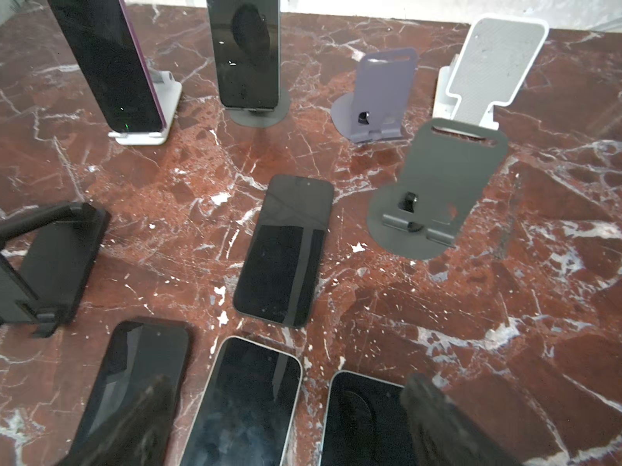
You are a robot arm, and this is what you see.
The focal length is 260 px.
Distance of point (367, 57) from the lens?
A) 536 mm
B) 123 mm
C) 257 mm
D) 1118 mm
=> C
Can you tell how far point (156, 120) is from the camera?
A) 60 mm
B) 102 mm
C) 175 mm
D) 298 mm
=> D
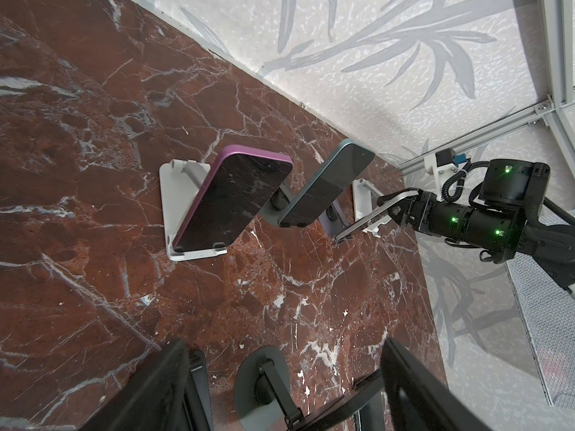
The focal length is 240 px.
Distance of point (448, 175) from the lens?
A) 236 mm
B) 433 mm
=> B
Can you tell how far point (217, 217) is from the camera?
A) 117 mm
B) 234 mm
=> B
